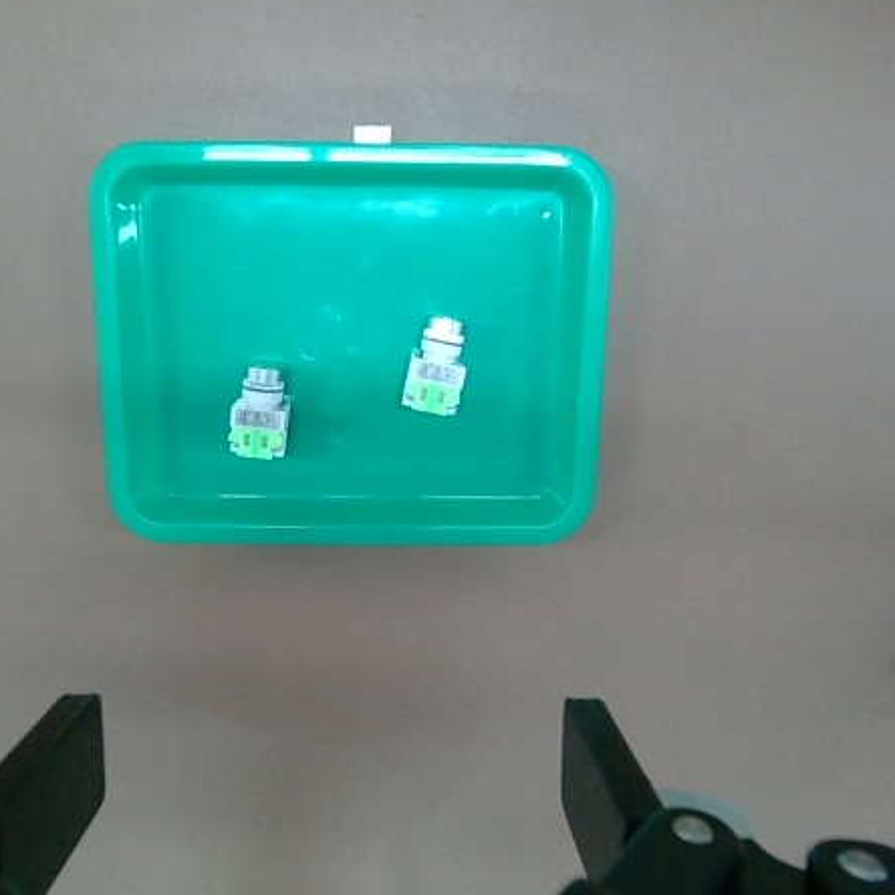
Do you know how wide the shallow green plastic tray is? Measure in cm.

The breadth of the shallow green plastic tray is about 33.0 cm.

